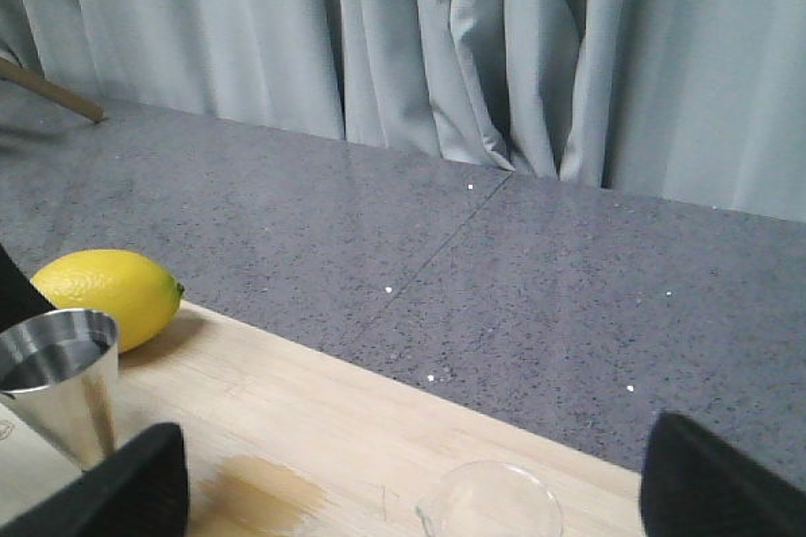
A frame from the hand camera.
Q1. Turn this photo upside down. Is the gripper then to the left or right of the brownish wet stain at [243, 532]?
A1. Left

Q2. Suppose the photo fades out column by column, beginning on the left. Is the brownish wet stain at [243, 532] gone before the middle of the picture?
A2. Yes

